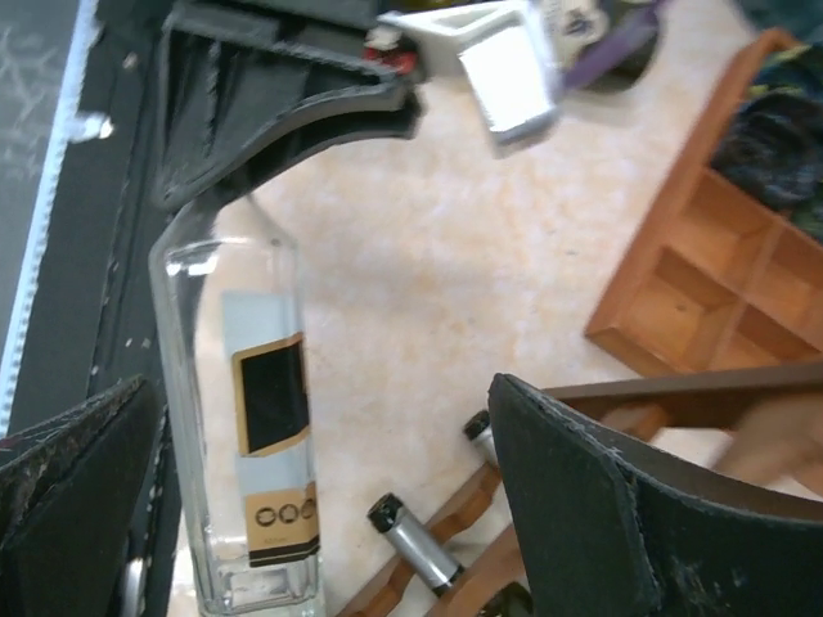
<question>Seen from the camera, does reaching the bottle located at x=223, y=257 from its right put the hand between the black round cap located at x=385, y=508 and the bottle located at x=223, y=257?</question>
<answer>yes</answer>
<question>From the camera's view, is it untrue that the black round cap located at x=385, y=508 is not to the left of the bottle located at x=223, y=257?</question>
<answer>no</answer>
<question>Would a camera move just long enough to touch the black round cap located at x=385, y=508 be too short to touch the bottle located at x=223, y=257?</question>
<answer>no</answer>
